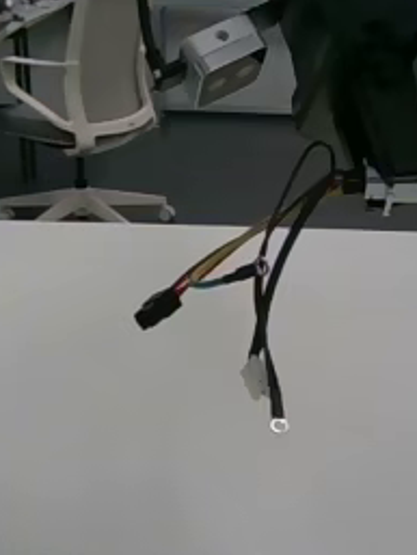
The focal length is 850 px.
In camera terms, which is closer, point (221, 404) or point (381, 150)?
point (381, 150)

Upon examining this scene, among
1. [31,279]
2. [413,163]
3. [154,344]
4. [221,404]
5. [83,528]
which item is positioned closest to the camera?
[413,163]

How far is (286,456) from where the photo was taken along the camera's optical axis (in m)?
0.67

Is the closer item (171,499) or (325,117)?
(325,117)

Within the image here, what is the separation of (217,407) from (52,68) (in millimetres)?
2531

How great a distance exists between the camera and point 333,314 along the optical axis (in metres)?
0.92

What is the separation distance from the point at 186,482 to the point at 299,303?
35.5cm

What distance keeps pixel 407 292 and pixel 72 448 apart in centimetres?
46.9

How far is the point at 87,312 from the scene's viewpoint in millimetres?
928

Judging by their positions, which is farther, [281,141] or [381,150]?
[281,141]

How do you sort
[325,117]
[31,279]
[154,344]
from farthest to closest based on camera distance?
[31,279], [154,344], [325,117]

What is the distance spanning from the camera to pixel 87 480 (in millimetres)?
642

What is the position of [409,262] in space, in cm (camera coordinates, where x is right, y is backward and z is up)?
(25.9, -107.8, 1.9)

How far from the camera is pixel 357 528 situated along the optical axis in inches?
23.13

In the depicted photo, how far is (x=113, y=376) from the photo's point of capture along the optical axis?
791mm

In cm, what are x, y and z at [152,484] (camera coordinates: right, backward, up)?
(-4.1, -63.6, -15.4)

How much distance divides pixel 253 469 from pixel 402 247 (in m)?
0.56

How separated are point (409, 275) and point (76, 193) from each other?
244.7 cm

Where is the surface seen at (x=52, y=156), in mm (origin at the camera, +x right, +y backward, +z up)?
(-744, -4179, 586)

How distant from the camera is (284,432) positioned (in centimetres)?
70.2

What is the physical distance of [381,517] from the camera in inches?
23.51

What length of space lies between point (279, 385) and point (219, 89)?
38.3 cm

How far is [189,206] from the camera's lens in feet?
12.26
